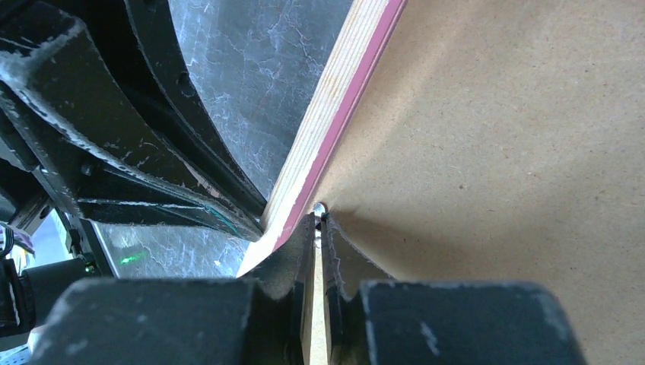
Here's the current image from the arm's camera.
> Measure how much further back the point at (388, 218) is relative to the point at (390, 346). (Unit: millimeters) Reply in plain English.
The point at (388, 218) is farther by 107 millimetres.
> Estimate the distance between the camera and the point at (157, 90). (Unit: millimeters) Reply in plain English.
I'd estimate 111 millimetres.
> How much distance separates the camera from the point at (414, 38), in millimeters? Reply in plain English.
124 millimetres, roughly.
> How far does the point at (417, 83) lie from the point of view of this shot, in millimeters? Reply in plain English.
125 millimetres.
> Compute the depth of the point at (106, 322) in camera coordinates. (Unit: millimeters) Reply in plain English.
About 31 millimetres.
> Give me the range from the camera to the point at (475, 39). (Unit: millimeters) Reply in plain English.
That's 111 millimetres.
